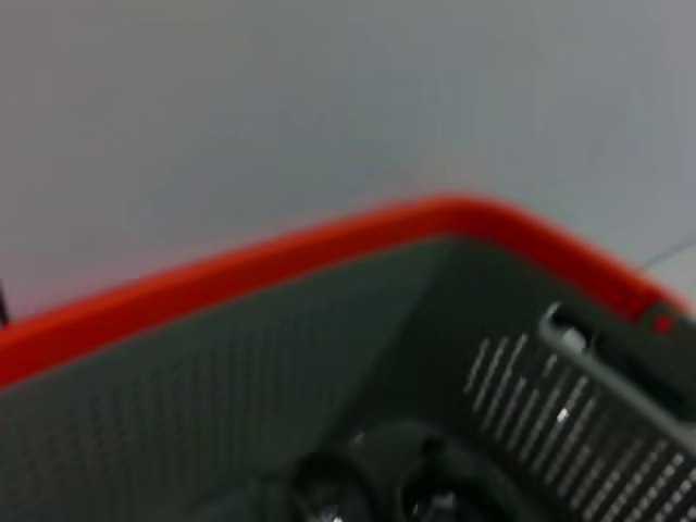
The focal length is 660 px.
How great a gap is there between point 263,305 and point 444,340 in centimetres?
14.5

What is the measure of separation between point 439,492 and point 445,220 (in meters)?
0.168

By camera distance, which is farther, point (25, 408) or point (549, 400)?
point (549, 400)

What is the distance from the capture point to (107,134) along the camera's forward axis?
243mm

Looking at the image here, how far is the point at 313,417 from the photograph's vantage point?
0.412m

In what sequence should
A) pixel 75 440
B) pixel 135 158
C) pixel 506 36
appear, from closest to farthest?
pixel 135 158, pixel 75 440, pixel 506 36

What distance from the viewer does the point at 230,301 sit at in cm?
30.6

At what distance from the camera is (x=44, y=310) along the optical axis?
26.5 cm

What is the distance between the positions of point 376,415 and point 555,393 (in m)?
0.122

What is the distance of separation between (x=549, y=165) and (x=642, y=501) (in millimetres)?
213

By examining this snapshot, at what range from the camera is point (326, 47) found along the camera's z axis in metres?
0.280

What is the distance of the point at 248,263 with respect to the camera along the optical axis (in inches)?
11.86

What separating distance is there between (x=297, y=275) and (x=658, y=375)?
186mm

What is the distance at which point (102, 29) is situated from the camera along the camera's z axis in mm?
223

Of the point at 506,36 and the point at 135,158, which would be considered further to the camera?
the point at 506,36

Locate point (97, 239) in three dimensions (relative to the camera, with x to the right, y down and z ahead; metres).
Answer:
(-0.096, -0.010, 0.264)

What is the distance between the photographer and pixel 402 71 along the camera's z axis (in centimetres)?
31.5

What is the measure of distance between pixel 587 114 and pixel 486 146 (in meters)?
0.098

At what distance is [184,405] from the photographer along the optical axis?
0.329 m

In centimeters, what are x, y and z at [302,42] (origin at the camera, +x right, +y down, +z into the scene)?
(-1.5, -9.1, 27.2)

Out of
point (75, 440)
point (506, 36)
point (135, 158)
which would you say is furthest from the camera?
point (506, 36)

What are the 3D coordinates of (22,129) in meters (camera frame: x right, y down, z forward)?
(-0.107, -0.045, 0.225)

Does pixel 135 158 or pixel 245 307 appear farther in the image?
pixel 245 307
